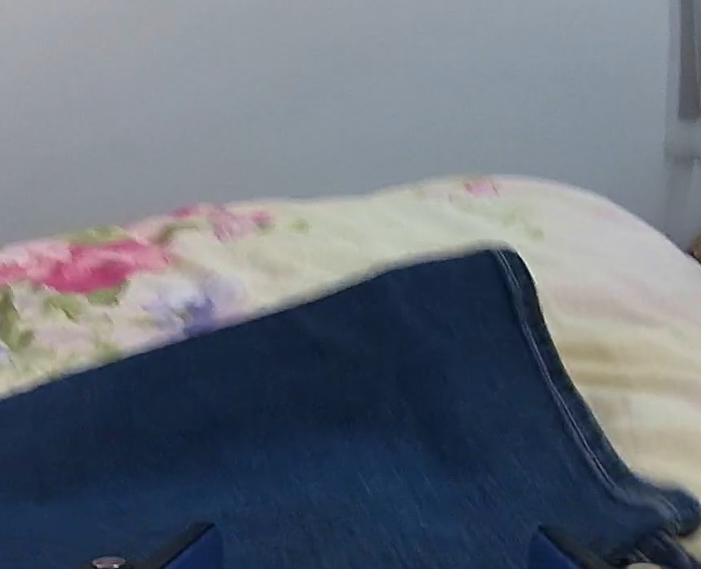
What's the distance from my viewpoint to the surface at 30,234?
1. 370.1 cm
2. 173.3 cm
2
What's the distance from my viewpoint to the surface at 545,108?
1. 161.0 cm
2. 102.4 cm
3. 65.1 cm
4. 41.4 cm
1
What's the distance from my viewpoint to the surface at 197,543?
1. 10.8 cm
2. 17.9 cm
1
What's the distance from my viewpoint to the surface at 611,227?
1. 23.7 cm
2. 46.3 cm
2
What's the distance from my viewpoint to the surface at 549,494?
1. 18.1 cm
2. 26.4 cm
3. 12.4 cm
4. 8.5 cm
1
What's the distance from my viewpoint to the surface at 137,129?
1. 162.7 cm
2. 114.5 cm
1
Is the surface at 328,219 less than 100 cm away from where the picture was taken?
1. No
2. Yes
2
